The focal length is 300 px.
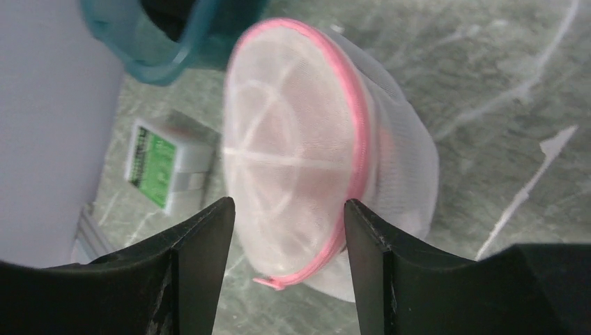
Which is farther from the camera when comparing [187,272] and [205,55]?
[205,55]

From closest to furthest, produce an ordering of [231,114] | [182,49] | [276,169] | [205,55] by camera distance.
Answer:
[276,169]
[231,114]
[182,49]
[205,55]

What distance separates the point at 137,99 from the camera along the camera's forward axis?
1.442 ft

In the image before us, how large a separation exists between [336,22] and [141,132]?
256mm

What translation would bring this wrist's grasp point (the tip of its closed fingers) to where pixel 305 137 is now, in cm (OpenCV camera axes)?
(0.8, -3.4, 1.1)

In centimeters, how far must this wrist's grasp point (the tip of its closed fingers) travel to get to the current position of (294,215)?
2.1

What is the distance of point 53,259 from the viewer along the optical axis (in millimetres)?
566

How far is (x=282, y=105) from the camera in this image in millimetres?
170

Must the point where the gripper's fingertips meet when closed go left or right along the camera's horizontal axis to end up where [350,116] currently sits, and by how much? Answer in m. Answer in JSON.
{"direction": "right", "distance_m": 0.029}

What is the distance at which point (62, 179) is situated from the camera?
1.618 ft

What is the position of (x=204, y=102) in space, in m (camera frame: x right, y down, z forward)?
(-0.114, -0.075, 0.357)

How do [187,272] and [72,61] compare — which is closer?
[187,272]

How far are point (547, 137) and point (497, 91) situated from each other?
0.04m

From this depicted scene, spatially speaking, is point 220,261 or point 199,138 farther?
point 199,138

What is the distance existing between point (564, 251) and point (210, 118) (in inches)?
13.84

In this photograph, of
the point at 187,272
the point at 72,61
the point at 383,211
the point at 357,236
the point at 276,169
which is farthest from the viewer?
the point at 72,61

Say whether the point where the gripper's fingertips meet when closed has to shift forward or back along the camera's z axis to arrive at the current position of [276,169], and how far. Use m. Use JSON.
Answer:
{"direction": "forward", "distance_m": 0.025}

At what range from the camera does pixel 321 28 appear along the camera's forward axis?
265 mm

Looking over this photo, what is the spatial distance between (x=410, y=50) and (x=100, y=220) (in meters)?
0.56

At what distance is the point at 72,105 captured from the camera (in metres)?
0.45

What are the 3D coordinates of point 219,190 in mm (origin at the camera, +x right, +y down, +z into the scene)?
(-94, 28, 347)

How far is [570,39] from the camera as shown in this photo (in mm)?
174

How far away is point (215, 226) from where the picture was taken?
11.5 cm

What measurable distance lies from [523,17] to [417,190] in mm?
128

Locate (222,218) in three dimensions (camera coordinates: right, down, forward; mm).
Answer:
(-33, 22, 126)

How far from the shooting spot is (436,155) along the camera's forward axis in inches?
8.48

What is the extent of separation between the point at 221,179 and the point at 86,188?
1.137ft
